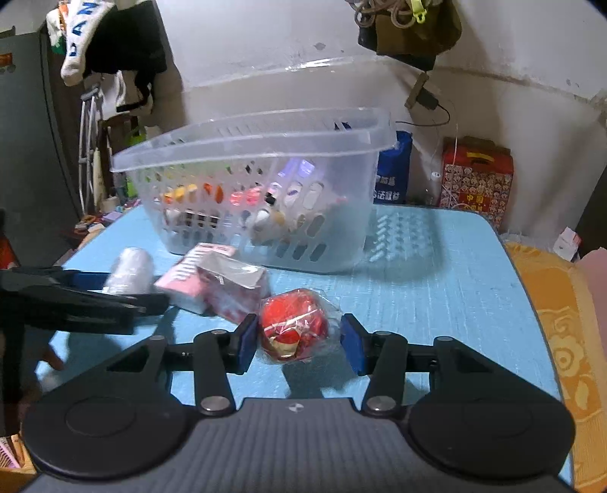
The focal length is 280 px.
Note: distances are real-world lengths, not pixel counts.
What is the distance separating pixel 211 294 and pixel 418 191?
92.3 cm

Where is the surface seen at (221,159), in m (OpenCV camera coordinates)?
(-0.058, -0.070, 0.196)

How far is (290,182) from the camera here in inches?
8.12

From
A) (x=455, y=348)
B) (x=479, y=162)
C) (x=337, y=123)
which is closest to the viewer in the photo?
(x=455, y=348)

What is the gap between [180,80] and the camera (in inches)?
38.44

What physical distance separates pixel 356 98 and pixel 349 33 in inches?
9.32

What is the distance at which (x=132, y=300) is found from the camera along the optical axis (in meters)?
0.173

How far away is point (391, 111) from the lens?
2.713 feet

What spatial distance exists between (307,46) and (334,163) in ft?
2.892

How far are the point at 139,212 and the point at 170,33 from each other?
3.363ft

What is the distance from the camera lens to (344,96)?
849 mm

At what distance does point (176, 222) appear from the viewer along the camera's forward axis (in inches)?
10.93

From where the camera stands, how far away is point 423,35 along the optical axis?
490 mm

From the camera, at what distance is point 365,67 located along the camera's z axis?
77.1 centimetres

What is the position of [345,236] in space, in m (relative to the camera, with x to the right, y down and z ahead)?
(0.037, -0.015, 0.236)

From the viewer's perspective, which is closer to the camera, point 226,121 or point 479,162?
point 226,121

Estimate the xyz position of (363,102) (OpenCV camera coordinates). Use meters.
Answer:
(0.212, -0.510, 0.842)

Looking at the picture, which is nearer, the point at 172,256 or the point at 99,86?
the point at 172,256

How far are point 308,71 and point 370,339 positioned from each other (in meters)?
0.991

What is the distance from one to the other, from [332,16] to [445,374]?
1038 mm

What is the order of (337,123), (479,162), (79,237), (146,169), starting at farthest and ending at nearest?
(79,237), (479,162), (337,123), (146,169)

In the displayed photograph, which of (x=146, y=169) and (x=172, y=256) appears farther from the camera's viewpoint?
(x=172, y=256)

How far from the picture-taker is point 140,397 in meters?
0.052
